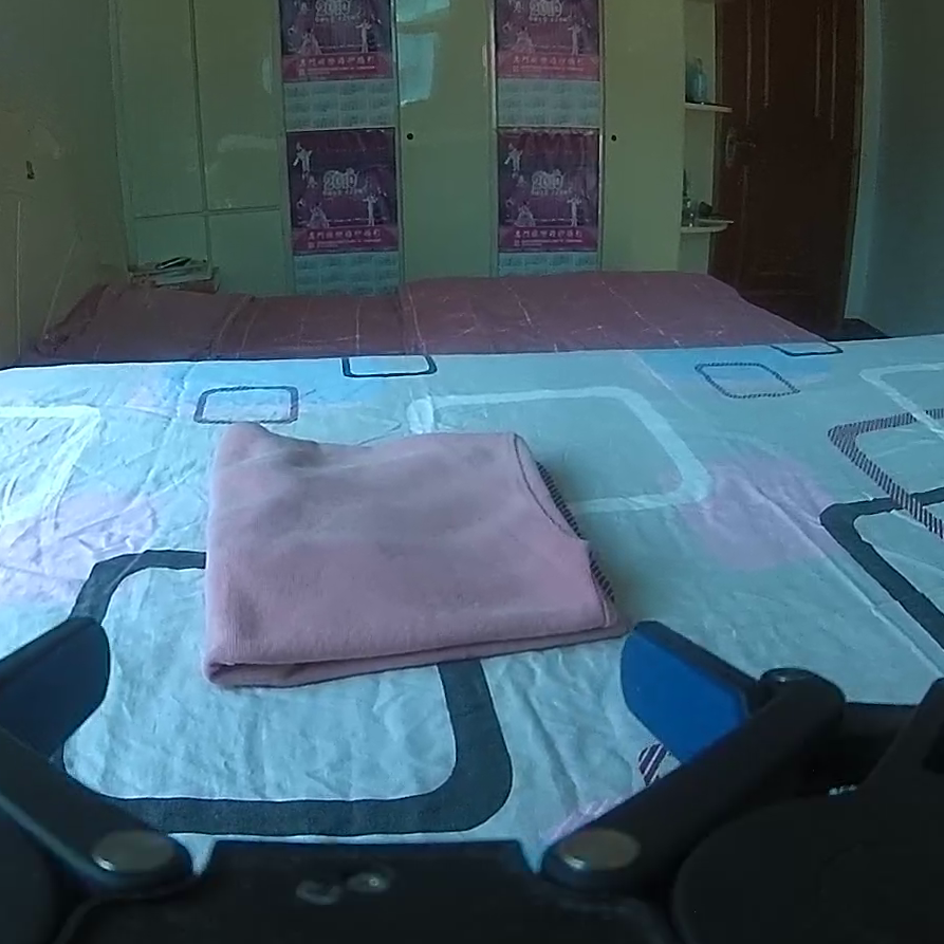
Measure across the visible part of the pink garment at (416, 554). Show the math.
Real size ≈ 24.2 cm
Edges: (207, 554), (589, 554)
Size in the image = 589 - 207 = 382 px
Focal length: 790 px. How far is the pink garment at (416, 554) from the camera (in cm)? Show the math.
Distance from the camera = focal length × real size / size in the image = 790 × 24.2 / 382 = 50.0 cm
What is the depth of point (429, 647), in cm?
44.2
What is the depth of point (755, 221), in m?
3.26
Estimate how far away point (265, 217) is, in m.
2.75
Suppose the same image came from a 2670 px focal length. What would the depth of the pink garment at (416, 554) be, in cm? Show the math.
Distance from the camera = focal length × real size / size in the image = 2670 × 24.2 / 382 = 169.1 cm
